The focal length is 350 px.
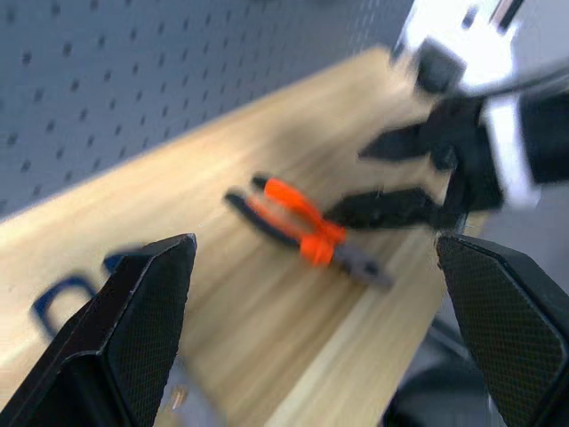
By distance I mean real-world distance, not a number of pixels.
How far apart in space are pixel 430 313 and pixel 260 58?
1.090ft

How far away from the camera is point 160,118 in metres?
0.35

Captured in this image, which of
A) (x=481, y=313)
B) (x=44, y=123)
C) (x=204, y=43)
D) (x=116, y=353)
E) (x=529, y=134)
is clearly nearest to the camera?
(x=116, y=353)

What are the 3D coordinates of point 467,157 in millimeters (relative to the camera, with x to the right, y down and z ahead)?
(105, -33, 200)

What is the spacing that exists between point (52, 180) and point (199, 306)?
17.5 centimetres

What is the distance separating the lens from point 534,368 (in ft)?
0.21

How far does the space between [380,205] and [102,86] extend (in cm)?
24.1

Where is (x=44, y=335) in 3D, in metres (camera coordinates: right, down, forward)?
(-0.153, 0.077, 0.222)

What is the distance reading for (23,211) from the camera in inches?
10.88

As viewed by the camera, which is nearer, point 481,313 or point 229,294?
point 481,313

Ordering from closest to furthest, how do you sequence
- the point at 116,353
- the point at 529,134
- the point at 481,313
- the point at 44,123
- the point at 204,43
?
the point at 116,353 → the point at 481,313 → the point at 529,134 → the point at 44,123 → the point at 204,43

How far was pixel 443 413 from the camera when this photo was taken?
400mm

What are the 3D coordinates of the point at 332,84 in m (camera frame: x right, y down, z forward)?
(0.067, -0.184, 0.491)

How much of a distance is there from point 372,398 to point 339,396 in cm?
2.4

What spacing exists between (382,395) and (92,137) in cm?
31.1

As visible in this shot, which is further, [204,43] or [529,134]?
[204,43]

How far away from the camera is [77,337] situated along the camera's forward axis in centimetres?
6.0

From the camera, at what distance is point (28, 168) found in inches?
11.05

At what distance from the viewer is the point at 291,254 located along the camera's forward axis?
0.30 m

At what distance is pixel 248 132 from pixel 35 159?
0.20 metres

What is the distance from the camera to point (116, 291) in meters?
0.07

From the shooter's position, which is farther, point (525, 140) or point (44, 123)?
point (44, 123)

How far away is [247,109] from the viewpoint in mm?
410
